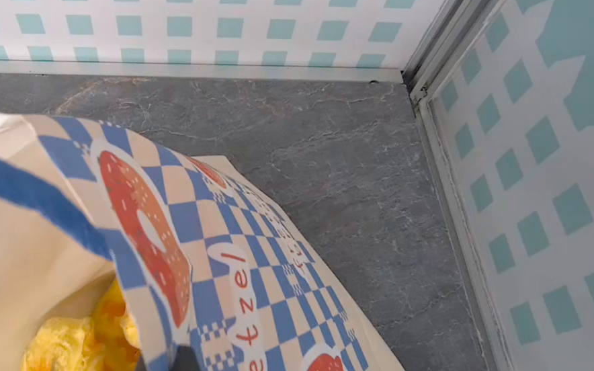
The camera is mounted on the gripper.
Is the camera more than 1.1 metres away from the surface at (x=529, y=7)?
No
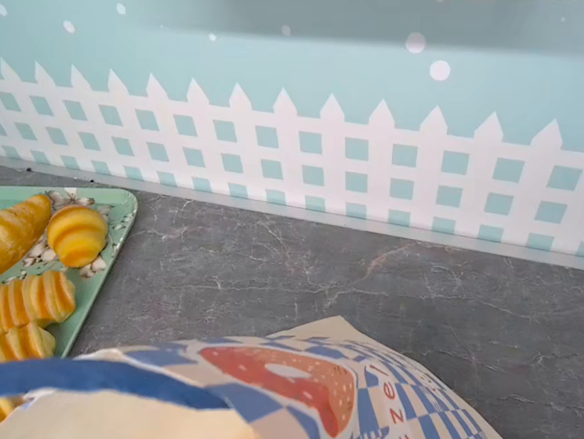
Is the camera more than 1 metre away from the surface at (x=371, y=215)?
No
